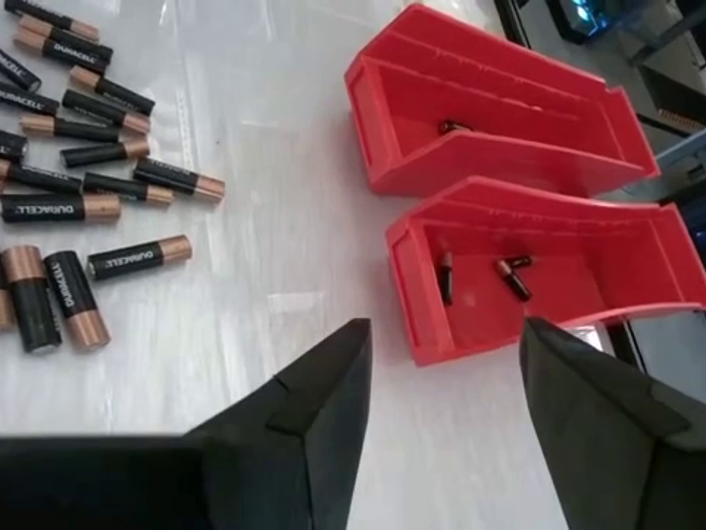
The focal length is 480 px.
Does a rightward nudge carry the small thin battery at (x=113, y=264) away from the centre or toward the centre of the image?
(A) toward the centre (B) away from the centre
(A) toward the centre
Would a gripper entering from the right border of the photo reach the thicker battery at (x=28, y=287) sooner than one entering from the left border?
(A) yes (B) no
(B) no
